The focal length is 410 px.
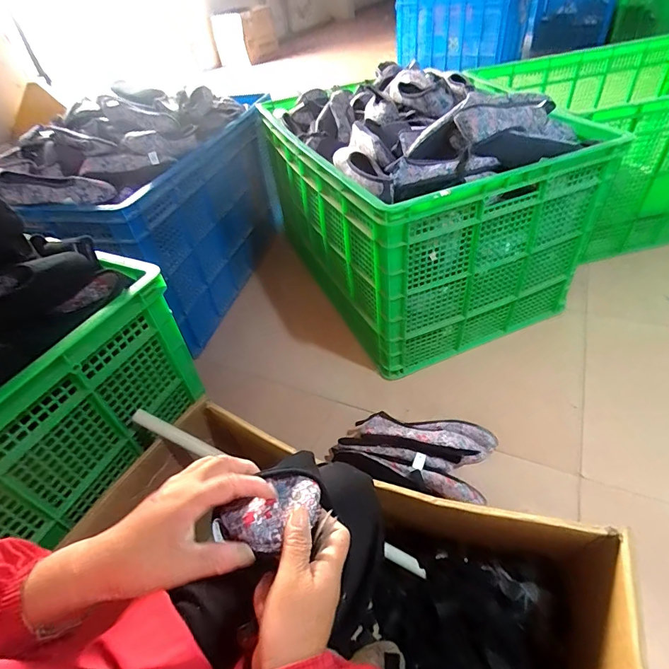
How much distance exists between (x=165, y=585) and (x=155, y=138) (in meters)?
1.127

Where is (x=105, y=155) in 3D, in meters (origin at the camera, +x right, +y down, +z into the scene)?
(-0.602, -0.470, 1.069)

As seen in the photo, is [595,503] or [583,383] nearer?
[595,503]

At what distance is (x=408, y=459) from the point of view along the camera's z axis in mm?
890

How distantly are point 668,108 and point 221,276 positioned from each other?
1.444 m

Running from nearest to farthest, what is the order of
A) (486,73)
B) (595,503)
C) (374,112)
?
(595,503) < (374,112) < (486,73)

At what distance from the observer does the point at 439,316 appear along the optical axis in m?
1.074

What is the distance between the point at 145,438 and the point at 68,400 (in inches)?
7.62

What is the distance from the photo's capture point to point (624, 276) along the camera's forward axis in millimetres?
1395

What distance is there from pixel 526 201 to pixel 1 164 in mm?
1487

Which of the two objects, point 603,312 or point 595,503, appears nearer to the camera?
point 595,503

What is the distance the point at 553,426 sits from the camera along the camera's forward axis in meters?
1.009

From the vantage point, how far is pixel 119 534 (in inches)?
12.45

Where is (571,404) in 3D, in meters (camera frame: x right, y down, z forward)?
(0.605, 0.180, 1.040)

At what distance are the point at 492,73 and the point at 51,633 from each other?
201.2 centimetres

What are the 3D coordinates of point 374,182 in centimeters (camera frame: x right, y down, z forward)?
(8.8, -33.5, 89.5)

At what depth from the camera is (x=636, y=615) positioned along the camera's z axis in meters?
0.496

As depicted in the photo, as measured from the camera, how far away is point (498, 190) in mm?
883

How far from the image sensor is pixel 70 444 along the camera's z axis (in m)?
0.651

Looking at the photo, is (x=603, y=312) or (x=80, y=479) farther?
(x=603, y=312)

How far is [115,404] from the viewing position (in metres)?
0.717

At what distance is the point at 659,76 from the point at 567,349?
154.0cm

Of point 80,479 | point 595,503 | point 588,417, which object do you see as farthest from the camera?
point 588,417
